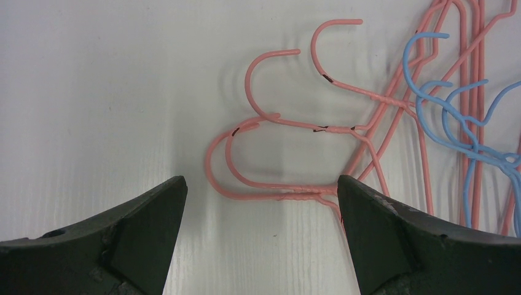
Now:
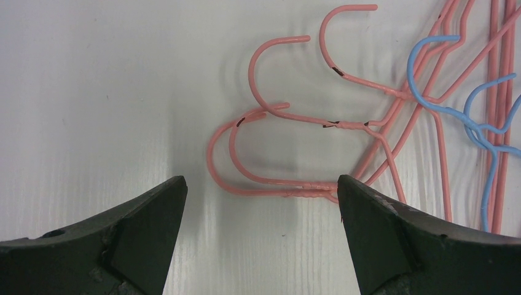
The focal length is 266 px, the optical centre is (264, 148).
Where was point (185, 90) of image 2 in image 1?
[183, 100]
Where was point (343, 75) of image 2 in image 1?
[332, 81]
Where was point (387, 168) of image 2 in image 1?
[373, 169]
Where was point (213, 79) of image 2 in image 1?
[209, 89]
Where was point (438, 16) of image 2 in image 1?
[415, 32]
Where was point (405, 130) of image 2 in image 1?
[389, 135]
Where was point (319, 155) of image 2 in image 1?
[310, 159]
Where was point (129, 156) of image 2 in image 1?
[130, 163]
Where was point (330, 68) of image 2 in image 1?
[320, 75]
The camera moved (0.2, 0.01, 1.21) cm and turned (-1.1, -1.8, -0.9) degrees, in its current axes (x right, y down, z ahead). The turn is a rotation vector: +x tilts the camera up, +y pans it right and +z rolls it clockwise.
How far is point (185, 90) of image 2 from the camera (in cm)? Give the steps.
Match in image 1: (183, 100)
Lens distortion: small
Corrected for the turn = (183, 100) rotated by (1.1, 1.8, 0.9) degrees = (193, 94)
Disparity in x = 193 - 185 = 8 px, too small to triangulate
Depth by eye ≈ 18.6 cm
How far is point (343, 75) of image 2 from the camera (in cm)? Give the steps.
Match in image 1: (332, 81)
Lens distortion: small
Corrected for the turn = (332, 81) rotated by (1.1, 1.8, 0.9) degrees = (342, 76)
Disparity in x = 342 - 343 = -1 px, too small to triangulate
Depth by eye ≈ 19.7 cm
